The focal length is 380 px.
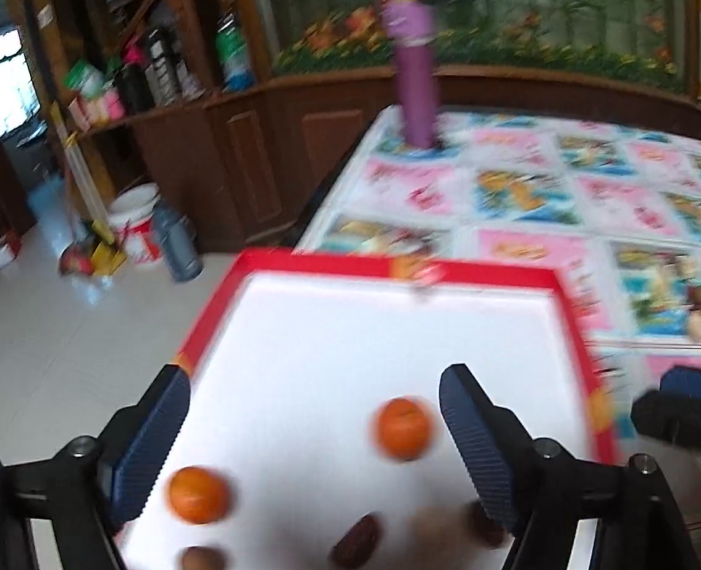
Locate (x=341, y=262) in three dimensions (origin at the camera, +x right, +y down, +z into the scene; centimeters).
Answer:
(-0.7, -1.8, 29.8)

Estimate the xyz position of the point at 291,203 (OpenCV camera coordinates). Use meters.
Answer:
(-0.255, -0.359, 1.628)

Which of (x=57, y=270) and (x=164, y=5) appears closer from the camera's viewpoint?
(x=164, y=5)

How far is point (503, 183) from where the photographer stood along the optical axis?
430mm

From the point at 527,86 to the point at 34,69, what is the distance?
91.13 inches

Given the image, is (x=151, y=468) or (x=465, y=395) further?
(x=465, y=395)

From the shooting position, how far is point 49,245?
2113 millimetres

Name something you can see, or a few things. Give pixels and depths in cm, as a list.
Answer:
- brown longan [203, 564]: 13.5 cm
- white bucket [135, 229]: 156.4 cm
- purple bottle [413, 74]: 46.6 cm
- red-rimmed white tray [503, 276]: 27.9 cm
- dark date [357, 541]: 15.5 cm

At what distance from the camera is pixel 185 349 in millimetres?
226

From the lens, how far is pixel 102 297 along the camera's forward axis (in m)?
1.57

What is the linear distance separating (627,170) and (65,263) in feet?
8.01

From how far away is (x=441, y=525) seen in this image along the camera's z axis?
0.16 metres

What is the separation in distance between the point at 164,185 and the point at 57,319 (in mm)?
887

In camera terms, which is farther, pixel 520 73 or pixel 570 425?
pixel 520 73

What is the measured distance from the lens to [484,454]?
82mm

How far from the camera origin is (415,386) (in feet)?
0.75

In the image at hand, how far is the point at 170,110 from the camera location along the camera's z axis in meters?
1.24

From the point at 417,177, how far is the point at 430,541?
409mm
